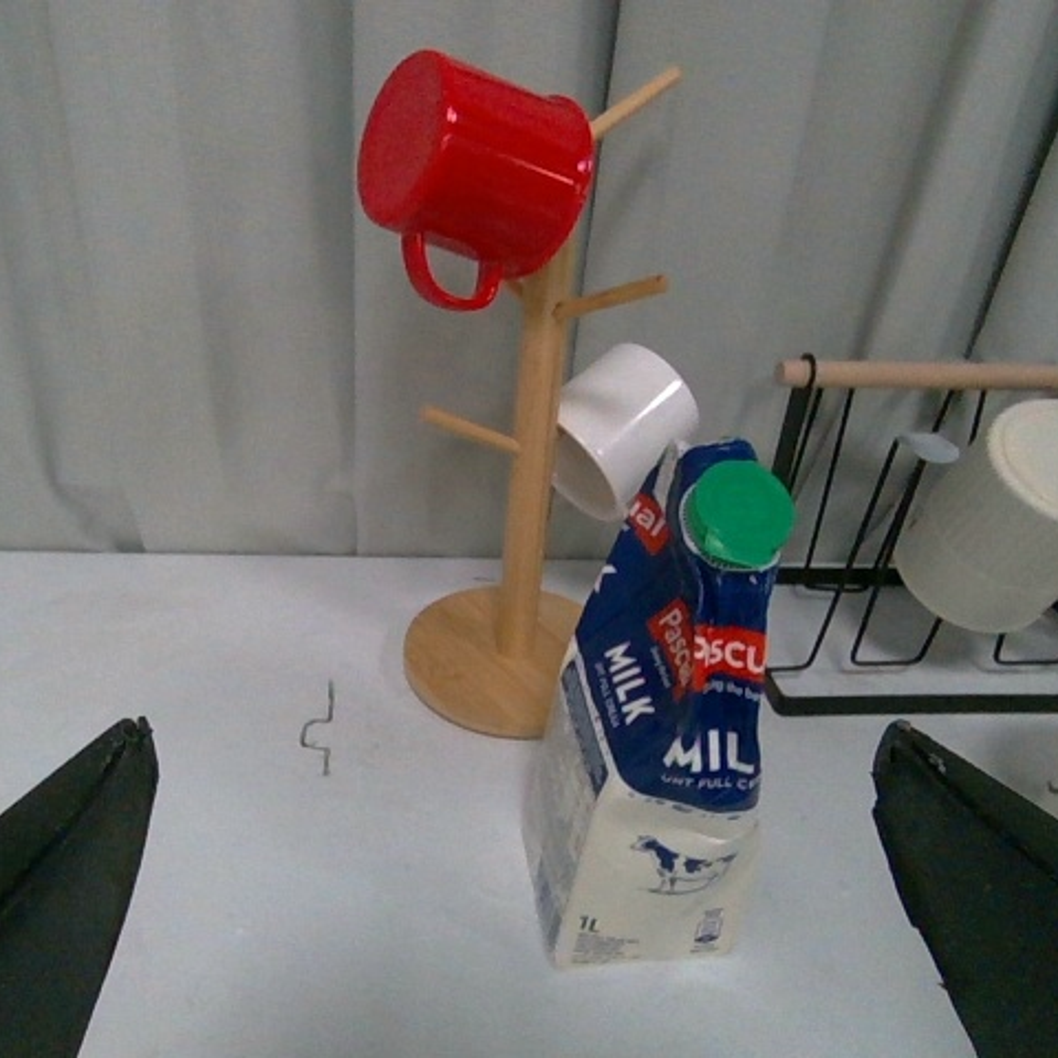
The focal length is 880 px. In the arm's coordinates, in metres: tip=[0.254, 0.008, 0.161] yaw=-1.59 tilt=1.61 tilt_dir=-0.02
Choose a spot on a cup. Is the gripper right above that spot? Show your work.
Cup: at (474, 166)
Going straight down, the gripper lands: below the image
Offset right in the image ≈ 0.011 m
Offset up in the image ≈ 0.260 m
Image right, in the arm's axes = (cos(yaw), sin(yaw)) = (cos(-1.59), sin(-1.59)) = (-0.019, -1.000)
Image up, in the arm's axes = (-sin(yaw), cos(yaw)) = (1.000, -0.019)
Move = offset right · image right + offset up · image up = 0.011 · (-0.019, -1.000) + 0.260 · (1.000, -0.019) = (0.260, -0.016) m
Goal = tip + move = (0.254, 0.008) + (0.260, -0.016) = (0.514, -0.008) m
Length of the move = √(0.260² + (-0.016)²) = 0.260 m
Lined up (within 0.02 m)? 0.260 ≥ 0.02, so no
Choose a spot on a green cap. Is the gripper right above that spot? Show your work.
Green cap: at (739, 505)
Going straight down, the gripper lands: below the image
Offset right in the image ≈ 0.086 m
Offset up in the image ≈ 0.149 m
Image right, in the arm's axes = (cos(yaw), sin(yaw)) = (cos(-1.59), sin(-1.59)) = (-0.019, -1.000)
Image up, in the arm's axes = (-sin(yaw), cos(yaw)) = (1.000, -0.019)
Move = offset right · image right + offset up · image up = 0.086 · (-0.019, -1.000) + 0.149 · (1.000, -0.019) = (0.147, -0.089) m
Goal = tip + move = (0.254, 0.008) + (0.147, -0.089) = (0.401, -0.081) m
Length of the move = √(0.147² + (-0.089)²) = 0.172 m
Lined up (within 0.02 m)? 0.172 ≥ 0.02, so no
